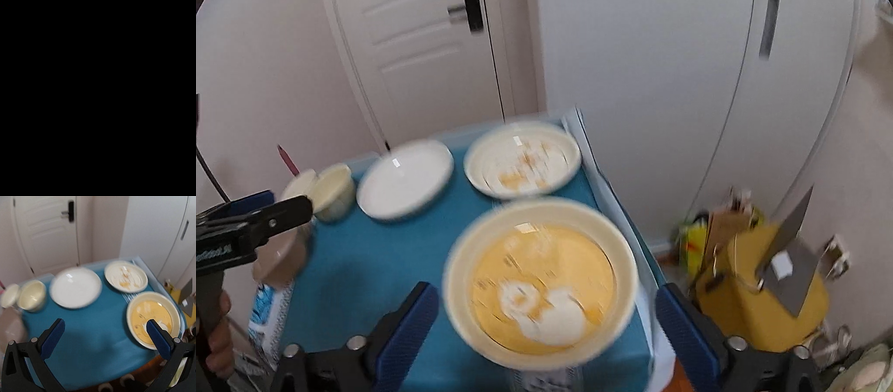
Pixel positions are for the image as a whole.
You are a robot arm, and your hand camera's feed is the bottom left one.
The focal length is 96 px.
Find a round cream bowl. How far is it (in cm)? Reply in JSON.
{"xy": [32, 295], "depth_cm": 30.9}
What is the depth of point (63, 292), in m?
0.358
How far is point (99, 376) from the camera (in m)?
0.202
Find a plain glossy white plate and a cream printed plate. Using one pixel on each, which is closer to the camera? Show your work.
Plain glossy white plate: pixel (75, 289), depth ≈ 37.8 cm
Cream printed plate: pixel (125, 278), depth ≈ 42.6 cm
Compare the depths: 37.8 < 42.6
Answer: plain glossy white plate
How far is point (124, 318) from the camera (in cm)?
33.5
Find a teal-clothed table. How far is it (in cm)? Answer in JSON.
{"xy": [90, 337], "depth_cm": 28.1}
